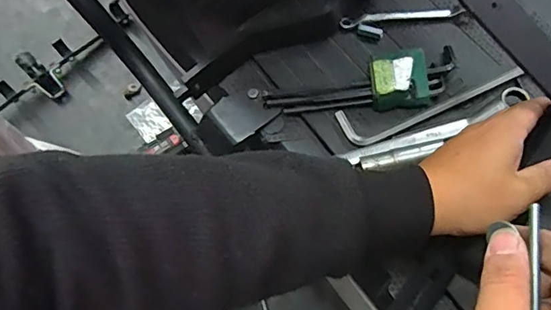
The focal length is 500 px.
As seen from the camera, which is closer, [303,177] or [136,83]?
[303,177]

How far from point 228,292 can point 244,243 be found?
1.68 inches

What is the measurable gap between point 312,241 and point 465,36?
0.307 meters

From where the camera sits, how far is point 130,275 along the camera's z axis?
283 millimetres

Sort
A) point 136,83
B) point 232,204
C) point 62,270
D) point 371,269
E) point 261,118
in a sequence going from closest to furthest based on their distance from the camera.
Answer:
point 62,270 → point 232,204 → point 371,269 → point 261,118 → point 136,83

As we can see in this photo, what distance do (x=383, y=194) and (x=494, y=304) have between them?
111mm

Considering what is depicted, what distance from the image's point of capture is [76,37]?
1.002 m

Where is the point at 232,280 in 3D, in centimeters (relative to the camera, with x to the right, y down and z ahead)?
(-2.6, 7.8, 31.7)

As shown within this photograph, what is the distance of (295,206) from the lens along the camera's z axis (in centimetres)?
31.3

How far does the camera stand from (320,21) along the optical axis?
0.510 meters

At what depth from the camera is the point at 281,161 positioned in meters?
0.338

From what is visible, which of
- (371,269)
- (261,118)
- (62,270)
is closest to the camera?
(62,270)

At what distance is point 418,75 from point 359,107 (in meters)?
0.064

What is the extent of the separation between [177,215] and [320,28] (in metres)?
0.294

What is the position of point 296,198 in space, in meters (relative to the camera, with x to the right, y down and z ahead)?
(0.014, 0.027, 0.317)

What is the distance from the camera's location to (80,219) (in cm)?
27.4

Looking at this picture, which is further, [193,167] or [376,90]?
[376,90]

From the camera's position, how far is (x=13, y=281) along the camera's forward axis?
0.254m

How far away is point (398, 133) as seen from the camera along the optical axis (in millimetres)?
462

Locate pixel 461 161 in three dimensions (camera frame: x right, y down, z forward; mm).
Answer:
(132, 5, 342)

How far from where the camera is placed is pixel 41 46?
0.941 metres

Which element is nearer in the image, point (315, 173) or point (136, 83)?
point (315, 173)

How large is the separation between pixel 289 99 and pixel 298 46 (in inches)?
2.60
